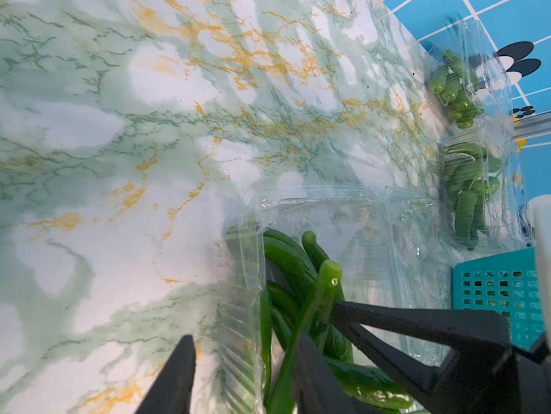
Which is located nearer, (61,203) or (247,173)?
(61,203)

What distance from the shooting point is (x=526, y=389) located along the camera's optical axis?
13.2 centimetres

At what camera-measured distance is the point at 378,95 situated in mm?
368

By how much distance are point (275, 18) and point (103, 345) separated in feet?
0.87

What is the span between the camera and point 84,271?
13.4 cm

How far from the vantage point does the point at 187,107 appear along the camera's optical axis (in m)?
0.18

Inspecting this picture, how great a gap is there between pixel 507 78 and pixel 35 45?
2.506 feet

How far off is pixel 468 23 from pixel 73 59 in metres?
0.58

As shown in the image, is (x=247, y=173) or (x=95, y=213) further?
(x=247, y=173)

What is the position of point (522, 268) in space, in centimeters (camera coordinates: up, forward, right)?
(-6.4, 37.8, 28.1)

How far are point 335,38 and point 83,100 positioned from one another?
27.3 cm

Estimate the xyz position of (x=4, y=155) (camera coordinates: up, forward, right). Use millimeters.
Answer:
(22, 115, -123)

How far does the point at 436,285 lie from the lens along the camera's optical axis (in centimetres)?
40.6

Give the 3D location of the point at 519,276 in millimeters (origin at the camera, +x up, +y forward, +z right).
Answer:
(-73, 377, 276)

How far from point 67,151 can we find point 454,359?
21.4 centimetres

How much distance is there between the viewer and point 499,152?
19.03 inches

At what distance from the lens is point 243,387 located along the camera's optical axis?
7.05 inches

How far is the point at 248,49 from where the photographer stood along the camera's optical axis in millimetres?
227

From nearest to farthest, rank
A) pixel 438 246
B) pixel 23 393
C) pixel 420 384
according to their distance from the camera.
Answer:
pixel 23 393 < pixel 420 384 < pixel 438 246

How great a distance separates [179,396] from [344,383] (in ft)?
0.45

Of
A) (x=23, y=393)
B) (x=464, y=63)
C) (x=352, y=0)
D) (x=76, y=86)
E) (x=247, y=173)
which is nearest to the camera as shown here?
(x=23, y=393)

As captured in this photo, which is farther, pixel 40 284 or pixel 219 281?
pixel 219 281

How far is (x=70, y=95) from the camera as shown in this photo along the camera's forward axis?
5.35 inches
